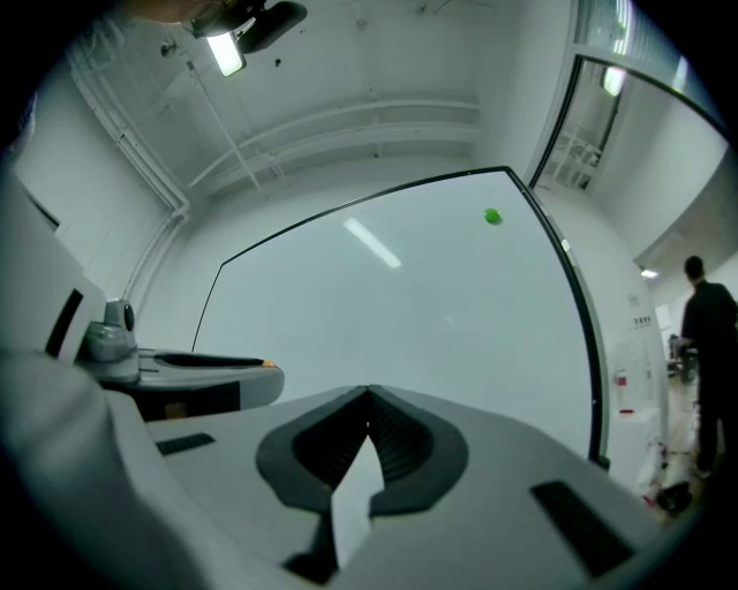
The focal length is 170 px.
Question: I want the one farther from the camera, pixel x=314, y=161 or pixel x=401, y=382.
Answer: pixel x=314, y=161

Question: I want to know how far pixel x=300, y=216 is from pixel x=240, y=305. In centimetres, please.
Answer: 123.4

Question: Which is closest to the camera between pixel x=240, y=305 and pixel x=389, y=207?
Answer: pixel x=389, y=207

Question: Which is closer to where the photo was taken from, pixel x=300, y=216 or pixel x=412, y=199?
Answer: pixel x=412, y=199

